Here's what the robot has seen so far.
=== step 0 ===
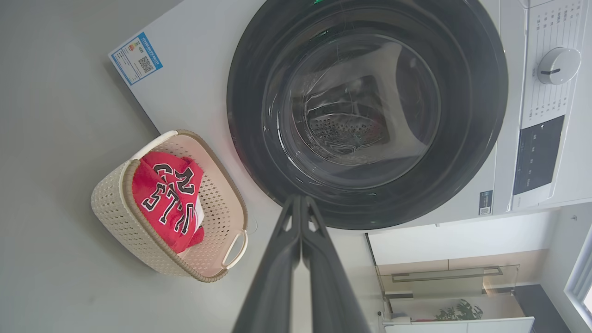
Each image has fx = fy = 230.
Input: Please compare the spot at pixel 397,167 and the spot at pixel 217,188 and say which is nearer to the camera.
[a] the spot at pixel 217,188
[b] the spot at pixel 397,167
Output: b
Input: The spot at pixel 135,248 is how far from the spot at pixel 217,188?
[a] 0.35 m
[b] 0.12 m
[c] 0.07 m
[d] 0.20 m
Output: d
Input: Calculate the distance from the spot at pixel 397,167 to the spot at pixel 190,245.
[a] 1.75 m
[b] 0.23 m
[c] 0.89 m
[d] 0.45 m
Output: d
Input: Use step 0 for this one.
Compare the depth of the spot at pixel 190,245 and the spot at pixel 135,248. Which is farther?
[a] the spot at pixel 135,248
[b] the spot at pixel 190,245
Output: b
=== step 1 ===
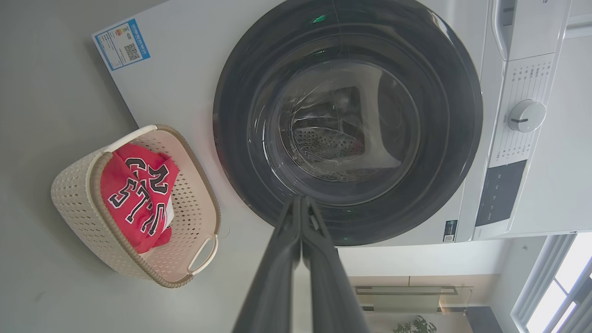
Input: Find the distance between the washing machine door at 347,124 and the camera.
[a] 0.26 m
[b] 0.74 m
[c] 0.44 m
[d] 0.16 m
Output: c
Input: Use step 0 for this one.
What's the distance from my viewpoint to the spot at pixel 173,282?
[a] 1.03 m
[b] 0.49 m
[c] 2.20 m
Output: b
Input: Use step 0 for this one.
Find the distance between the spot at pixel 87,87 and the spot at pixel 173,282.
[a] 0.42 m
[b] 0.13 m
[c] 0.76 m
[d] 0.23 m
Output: a
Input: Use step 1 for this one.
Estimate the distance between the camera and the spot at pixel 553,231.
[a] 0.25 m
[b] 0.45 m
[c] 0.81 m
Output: b
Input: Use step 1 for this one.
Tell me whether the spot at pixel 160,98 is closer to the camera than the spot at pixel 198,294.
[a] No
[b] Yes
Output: b
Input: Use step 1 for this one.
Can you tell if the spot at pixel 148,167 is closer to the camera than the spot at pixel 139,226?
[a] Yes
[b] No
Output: b
